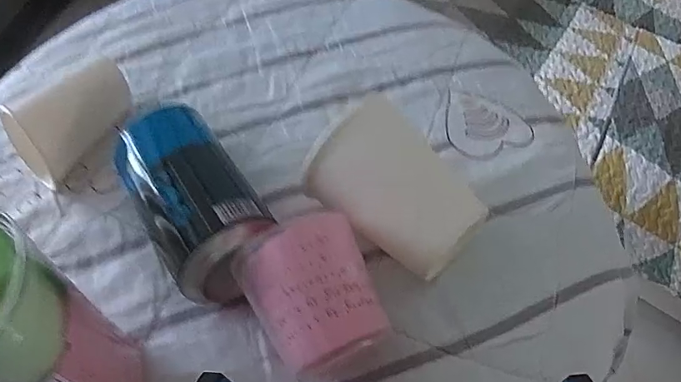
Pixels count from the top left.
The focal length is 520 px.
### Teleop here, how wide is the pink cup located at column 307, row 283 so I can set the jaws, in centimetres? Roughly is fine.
Around 6 centimetres across.

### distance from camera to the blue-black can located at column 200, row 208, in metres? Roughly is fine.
0.25 metres or so.

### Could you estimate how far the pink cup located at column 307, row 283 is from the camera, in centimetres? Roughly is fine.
About 24 centimetres.

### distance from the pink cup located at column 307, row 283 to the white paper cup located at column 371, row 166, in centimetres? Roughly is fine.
Around 7 centimetres.

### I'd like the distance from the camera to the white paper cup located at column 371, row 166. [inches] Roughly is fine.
The white paper cup located at column 371, row 166 sits about 10 inches away.

